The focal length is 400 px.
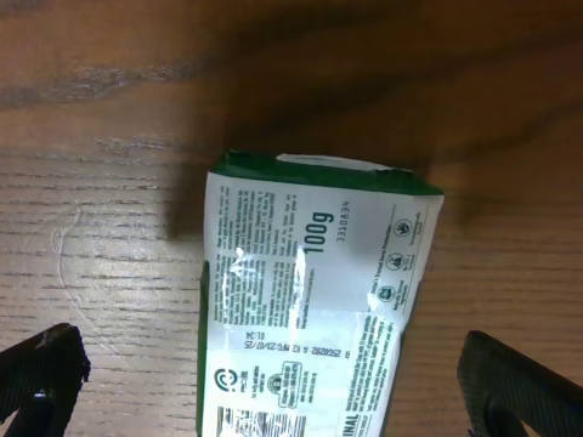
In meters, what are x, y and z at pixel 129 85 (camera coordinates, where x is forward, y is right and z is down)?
(0.108, -0.046, -0.037)

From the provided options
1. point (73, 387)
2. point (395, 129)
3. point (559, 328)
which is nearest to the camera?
point (73, 387)

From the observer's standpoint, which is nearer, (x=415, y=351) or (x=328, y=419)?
(x=328, y=419)

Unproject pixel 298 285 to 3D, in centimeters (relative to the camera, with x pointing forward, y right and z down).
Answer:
(9.7, 0.2, 1.6)

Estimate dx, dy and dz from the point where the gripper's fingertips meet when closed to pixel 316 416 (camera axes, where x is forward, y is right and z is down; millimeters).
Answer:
(15, 13, 21)

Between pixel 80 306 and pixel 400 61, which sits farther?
pixel 80 306

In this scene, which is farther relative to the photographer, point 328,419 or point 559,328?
point 559,328

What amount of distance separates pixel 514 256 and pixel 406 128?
0.054 meters

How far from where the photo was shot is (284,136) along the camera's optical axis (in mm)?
113

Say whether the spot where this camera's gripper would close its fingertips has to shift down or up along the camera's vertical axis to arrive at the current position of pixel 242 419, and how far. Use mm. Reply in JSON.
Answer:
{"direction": "down", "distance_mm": 22}

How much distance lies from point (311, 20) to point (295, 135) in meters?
0.030

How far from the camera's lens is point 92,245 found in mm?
123

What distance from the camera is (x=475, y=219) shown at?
0.123 metres

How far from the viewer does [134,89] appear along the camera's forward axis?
0.354ft

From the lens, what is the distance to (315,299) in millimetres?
99

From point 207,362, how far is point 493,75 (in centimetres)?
11.0

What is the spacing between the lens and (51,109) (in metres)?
0.109

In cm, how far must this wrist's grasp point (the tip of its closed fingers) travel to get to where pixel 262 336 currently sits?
0.8

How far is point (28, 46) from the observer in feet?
0.340

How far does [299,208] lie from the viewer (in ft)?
0.294

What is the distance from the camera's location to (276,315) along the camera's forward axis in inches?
3.95

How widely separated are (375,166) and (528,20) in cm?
5.3

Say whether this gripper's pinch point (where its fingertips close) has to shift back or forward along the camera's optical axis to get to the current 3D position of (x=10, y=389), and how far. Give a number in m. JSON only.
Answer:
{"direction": "back", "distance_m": 0.024}

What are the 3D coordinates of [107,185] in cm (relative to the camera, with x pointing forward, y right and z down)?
(11.7, -5.6, -1.0)

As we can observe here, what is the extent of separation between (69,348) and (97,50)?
79 mm

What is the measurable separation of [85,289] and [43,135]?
0.051 m

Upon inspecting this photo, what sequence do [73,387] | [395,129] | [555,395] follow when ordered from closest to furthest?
1. [555,395]
2. [73,387]
3. [395,129]
